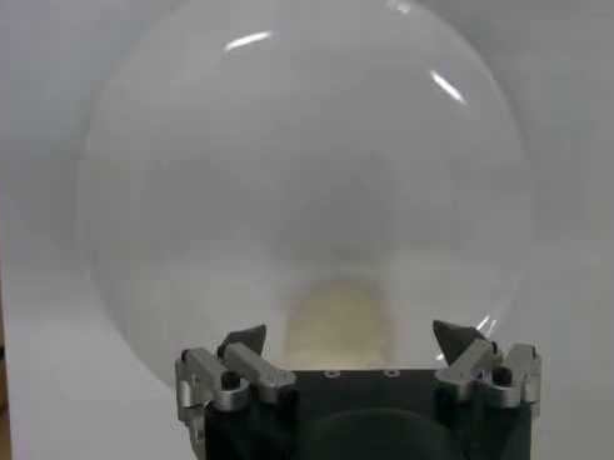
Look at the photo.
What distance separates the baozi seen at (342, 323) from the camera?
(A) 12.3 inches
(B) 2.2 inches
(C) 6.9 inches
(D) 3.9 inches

(A)

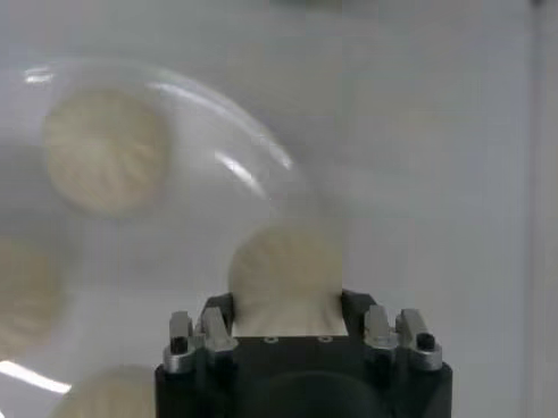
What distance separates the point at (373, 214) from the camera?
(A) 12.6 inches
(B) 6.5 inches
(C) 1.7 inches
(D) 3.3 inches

(A)

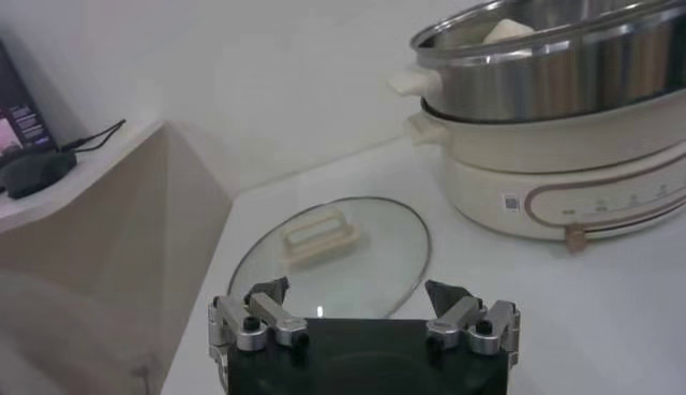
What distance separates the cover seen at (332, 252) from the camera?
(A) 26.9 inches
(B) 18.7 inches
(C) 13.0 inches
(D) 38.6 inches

(B)

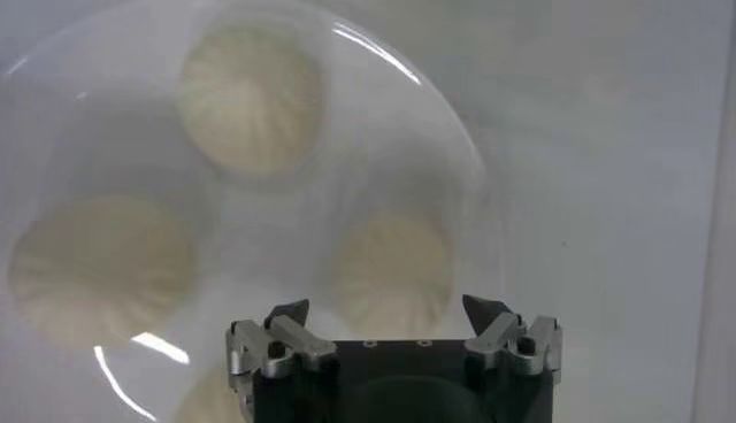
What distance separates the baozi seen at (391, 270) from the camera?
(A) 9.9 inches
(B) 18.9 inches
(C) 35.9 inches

(A)

